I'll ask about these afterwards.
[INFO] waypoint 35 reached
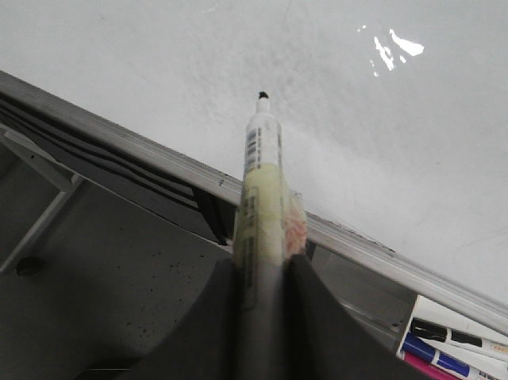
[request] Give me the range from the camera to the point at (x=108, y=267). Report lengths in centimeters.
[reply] ~116.0 cm
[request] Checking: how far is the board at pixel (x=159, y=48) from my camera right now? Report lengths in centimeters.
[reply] ~28.0 cm
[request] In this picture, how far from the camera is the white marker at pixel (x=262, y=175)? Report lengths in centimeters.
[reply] ~12.4 cm
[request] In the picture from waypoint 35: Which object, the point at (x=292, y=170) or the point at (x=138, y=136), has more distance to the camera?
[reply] The point at (x=138, y=136)
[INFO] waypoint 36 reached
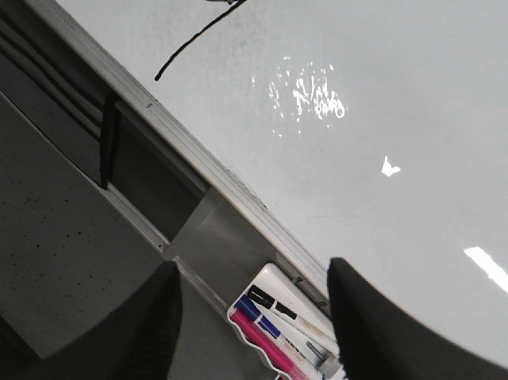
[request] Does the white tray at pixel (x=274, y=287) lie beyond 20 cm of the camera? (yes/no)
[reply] Yes
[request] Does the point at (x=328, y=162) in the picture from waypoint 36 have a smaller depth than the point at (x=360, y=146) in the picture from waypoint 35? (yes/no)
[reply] No
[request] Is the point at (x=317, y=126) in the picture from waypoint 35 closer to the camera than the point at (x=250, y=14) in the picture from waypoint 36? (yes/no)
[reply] Yes
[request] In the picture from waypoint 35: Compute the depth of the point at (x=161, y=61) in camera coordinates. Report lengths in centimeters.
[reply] ~28.3 cm
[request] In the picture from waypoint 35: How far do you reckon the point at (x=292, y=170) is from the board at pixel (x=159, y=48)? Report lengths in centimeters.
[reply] ~12.9 cm
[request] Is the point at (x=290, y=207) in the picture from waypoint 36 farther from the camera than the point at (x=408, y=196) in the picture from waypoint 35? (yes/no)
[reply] Yes
